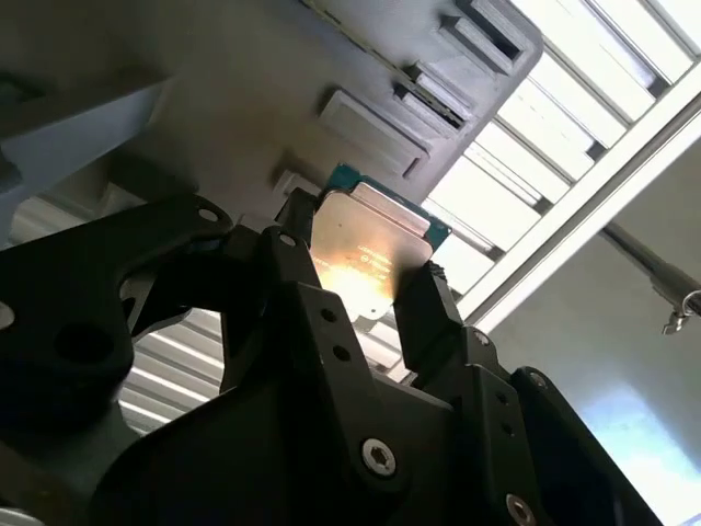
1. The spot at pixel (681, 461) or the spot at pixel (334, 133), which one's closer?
The spot at pixel (334, 133)
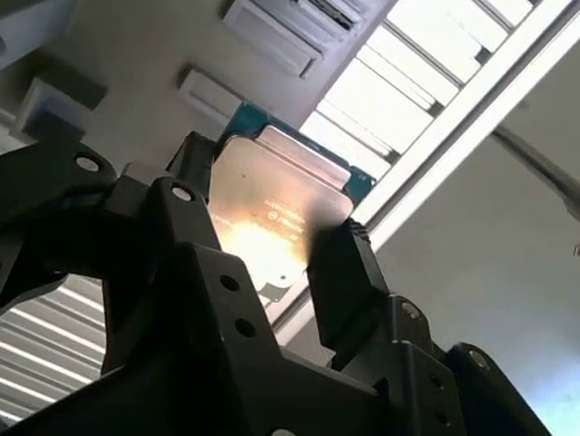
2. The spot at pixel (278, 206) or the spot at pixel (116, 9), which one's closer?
The spot at pixel (278, 206)
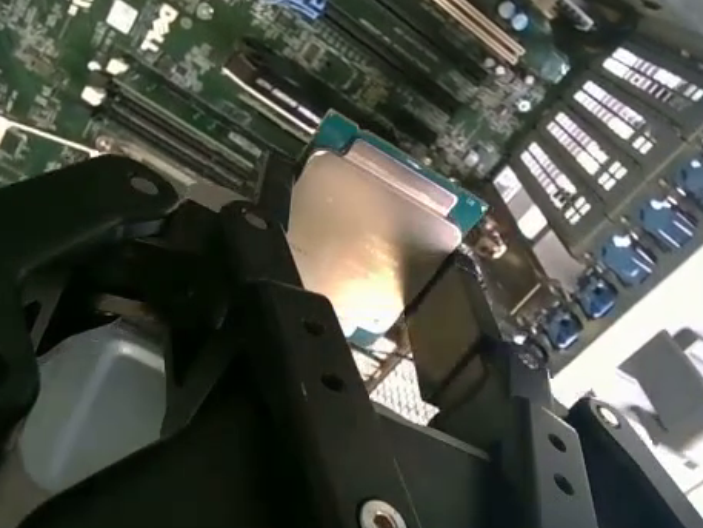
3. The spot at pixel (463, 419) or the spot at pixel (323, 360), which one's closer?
The spot at pixel (323, 360)
